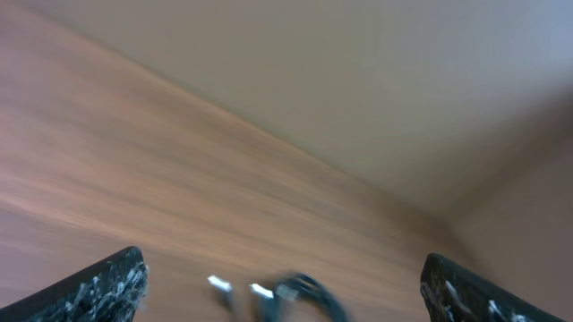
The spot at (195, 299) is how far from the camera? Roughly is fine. Approx. 26 centimeters.
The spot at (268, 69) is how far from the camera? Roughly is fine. Approx. 60 centimeters.
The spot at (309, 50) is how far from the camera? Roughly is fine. Approx. 59 centimeters.
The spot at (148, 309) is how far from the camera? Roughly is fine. Approx. 23 centimeters.
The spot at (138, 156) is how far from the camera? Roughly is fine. Approx. 36 centimeters.
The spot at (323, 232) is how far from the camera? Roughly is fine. Approx. 50 centimeters.
